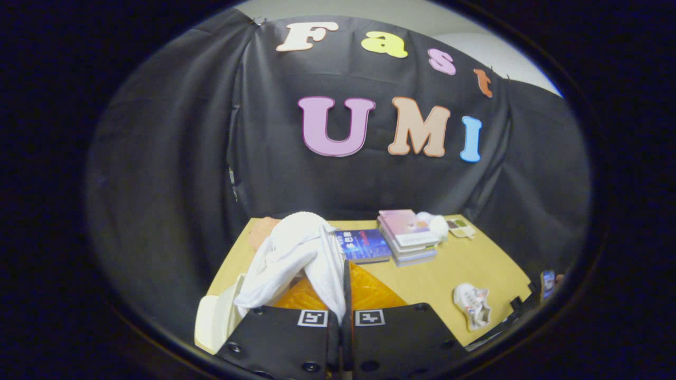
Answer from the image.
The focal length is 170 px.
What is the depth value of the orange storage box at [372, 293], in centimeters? I'd estimate 9.0 cm.
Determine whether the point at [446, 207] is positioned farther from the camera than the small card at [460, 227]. yes
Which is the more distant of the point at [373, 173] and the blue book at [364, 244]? The point at [373, 173] is further.
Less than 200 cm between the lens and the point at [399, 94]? yes
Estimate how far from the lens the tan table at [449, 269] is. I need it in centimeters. It's about 48.1 cm away.
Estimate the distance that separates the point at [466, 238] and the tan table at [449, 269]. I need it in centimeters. That's roughly 29.0 cm.
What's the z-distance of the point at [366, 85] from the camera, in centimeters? It's roughly 62.1 cm from the lens.
